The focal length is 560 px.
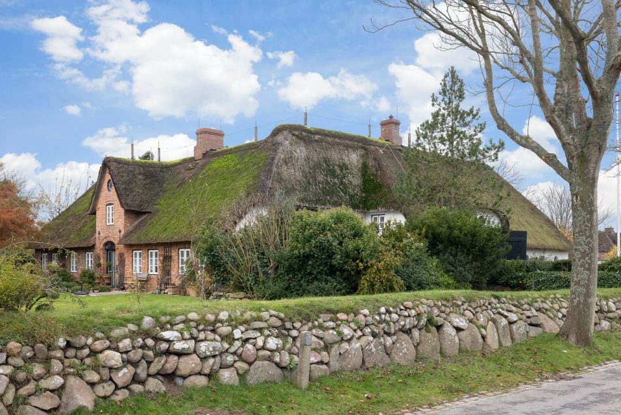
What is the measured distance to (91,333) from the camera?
6623 millimetres

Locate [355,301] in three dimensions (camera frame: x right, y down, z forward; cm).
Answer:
(77, 161, 950)

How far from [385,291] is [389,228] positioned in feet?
9.82

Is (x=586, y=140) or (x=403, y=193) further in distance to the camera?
(x=403, y=193)

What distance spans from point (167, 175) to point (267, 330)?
2405cm

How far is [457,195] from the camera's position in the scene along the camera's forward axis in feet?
74.1

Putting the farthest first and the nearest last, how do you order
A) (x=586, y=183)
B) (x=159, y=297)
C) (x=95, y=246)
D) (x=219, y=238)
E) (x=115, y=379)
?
(x=95, y=246) → (x=159, y=297) → (x=219, y=238) → (x=586, y=183) → (x=115, y=379)

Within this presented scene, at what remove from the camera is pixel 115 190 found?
28.4 meters

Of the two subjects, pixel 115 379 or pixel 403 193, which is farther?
pixel 403 193

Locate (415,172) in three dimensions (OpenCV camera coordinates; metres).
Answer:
(4.40, -1.47, 23.29)

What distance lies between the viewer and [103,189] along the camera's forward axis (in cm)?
2949

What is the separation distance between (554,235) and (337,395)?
99.4 feet

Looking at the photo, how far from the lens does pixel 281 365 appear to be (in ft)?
26.3

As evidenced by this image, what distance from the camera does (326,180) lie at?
24033mm

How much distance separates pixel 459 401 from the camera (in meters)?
8.42

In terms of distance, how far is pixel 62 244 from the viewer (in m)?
30.9

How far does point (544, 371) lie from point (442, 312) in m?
2.18

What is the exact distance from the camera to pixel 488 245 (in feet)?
54.6

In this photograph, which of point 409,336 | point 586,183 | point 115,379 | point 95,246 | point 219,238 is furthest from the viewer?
point 95,246

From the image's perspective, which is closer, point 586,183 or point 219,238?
point 586,183

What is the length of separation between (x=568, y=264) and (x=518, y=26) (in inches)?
408

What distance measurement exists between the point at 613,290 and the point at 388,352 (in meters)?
9.11

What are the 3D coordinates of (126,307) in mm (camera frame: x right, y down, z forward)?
(-2433, 1324, 7346)
